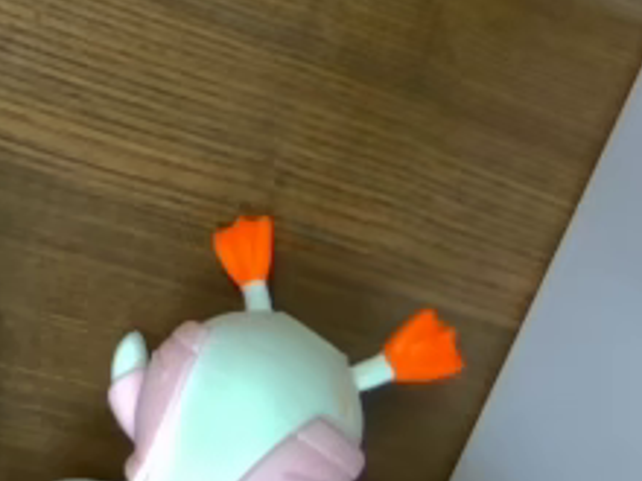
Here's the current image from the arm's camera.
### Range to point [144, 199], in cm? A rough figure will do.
24 centimetres

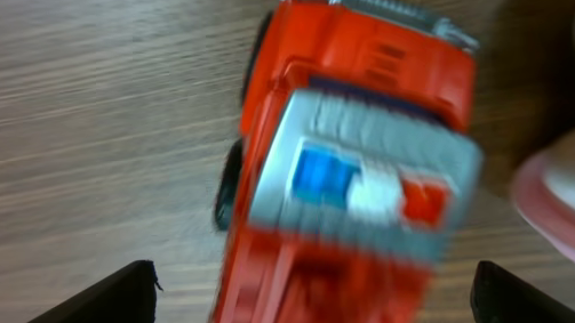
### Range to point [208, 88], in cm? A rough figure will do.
13 centimetres

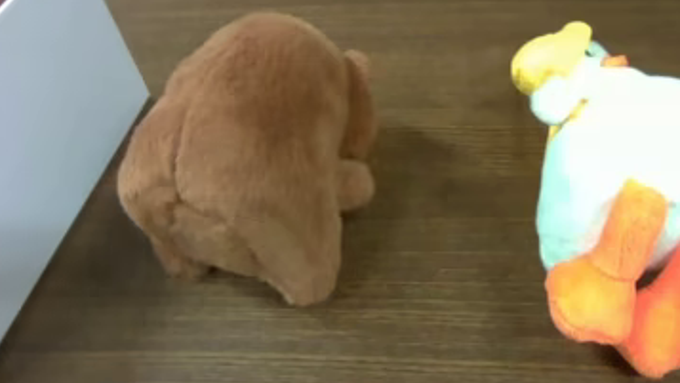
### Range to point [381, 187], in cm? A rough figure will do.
29 centimetres

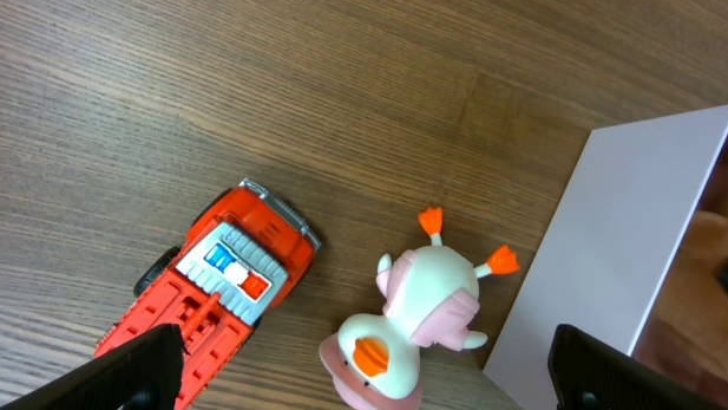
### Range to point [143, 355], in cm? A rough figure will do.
8 centimetres

